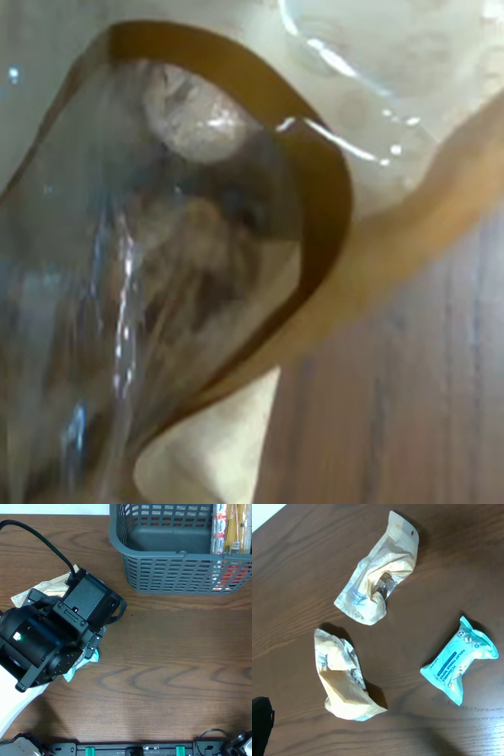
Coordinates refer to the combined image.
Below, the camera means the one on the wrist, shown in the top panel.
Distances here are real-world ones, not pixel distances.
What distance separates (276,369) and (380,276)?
2.5 cm

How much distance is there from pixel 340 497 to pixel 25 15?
0.346 ft

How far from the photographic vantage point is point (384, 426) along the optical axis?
0.498 feet

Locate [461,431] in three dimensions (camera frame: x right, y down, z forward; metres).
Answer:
(0.038, 0.033, 0.152)

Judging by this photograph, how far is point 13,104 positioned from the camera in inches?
5.00

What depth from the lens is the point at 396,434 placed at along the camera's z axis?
152 millimetres

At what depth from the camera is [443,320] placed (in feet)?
0.474

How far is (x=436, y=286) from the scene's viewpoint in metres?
0.142

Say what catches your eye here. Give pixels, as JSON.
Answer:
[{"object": "clear window", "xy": [92, 271]}]

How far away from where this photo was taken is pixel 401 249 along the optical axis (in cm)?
13.7

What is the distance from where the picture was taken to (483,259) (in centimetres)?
14.0

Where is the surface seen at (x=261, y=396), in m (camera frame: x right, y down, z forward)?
(0.002, 0.027, 0.147)

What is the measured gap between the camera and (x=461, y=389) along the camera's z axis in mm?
149
